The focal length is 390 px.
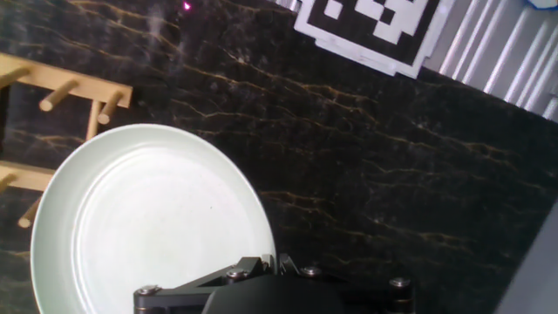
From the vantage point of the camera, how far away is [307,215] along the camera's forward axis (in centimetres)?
53.4

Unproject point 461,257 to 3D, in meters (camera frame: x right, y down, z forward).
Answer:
(0.284, 0.164, 0.624)

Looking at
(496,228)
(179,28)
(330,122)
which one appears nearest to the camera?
(179,28)

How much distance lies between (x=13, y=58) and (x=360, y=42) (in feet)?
1.202

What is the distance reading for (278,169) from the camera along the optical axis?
1.648 ft

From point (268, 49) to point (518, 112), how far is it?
0.372m

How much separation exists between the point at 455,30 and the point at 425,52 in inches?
1.99

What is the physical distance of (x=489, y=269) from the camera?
25.45 inches

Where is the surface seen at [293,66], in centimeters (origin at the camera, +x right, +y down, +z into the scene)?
(1.4, -10.2, 46.4)

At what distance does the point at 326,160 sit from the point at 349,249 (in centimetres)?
14.5

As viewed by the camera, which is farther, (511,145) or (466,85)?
(511,145)

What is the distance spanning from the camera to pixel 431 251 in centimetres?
60.5

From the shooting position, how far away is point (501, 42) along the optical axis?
1.701 feet

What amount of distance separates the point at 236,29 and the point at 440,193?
1.211 feet

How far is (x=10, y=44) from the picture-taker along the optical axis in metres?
0.388

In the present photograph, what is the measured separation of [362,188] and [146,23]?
0.337m

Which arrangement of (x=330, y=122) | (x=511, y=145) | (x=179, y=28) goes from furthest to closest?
(x=511, y=145) > (x=330, y=122) > (x=179, y=28)

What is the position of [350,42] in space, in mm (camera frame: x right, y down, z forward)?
(81, -131, 465)

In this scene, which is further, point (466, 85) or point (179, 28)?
point (466, 85)

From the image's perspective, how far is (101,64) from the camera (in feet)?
1.360

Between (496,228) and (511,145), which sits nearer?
(511,145)

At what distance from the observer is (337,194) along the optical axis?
0.535 meters

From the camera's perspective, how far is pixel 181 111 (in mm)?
450
